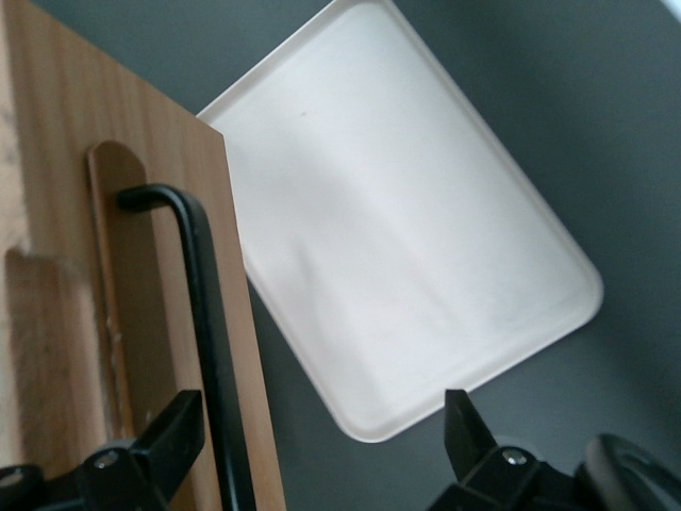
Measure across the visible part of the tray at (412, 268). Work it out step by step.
Physical span ≈ 39.0 cm
Edges: (283, 44), (486, 380)
Apparent span = sqrt((486 - 283)^2 + (380 - 44)^2) = 393 px
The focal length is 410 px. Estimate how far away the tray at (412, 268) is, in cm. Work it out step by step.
Distance = focal length * physical span / apparent span = 410 * 39.0 / 393 = 40.7 cm
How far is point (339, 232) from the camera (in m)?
0.41
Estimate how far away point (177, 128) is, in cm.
23.0
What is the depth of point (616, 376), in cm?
35.5
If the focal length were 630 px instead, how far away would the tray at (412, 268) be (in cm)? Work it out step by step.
Distance = focal length * physical span / apparent span = 630 * 39.0 / 393 = 62.5 cm
